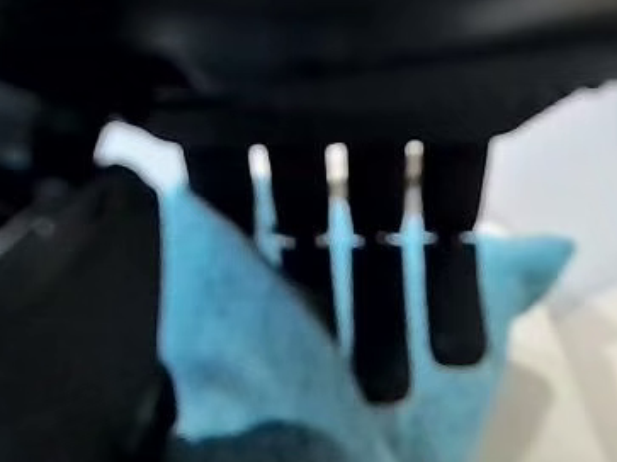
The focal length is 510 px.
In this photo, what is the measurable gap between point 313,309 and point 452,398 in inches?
3.24

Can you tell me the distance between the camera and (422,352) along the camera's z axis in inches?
6.61

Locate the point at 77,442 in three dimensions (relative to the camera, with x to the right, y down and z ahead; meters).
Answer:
(-0.029, 0.027, 0.068)

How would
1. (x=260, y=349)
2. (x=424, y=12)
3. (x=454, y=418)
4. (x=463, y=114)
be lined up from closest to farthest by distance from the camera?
(x=424, y=12), (x=463, y=114), (x=260, y=349), (x=454, y=418)

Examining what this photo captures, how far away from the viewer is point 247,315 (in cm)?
10.3

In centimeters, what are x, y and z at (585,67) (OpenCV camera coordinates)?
(3.4, -2.0, 6.0)

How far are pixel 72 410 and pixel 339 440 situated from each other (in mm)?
47

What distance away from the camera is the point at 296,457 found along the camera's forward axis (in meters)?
0.090

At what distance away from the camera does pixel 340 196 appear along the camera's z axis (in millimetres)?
138

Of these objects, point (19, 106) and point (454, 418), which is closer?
point (19, 106)

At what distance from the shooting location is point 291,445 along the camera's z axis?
0.300ft

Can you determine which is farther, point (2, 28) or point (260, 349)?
point (260, 349)

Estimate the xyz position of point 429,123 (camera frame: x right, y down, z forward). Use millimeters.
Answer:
(18, -16, 75)

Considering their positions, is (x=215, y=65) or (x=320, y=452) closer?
(x=215, y=65)

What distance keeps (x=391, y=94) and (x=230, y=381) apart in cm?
6.1

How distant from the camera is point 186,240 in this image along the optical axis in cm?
11.0

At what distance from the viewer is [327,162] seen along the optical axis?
4.43 inches

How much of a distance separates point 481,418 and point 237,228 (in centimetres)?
11.2

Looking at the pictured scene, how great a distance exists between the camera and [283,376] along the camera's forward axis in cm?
9.7

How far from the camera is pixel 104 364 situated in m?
0.068

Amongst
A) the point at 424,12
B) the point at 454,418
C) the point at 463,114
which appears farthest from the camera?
the point at 454,418

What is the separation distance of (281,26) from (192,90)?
0.63 inches

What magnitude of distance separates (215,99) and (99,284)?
1.04 inches
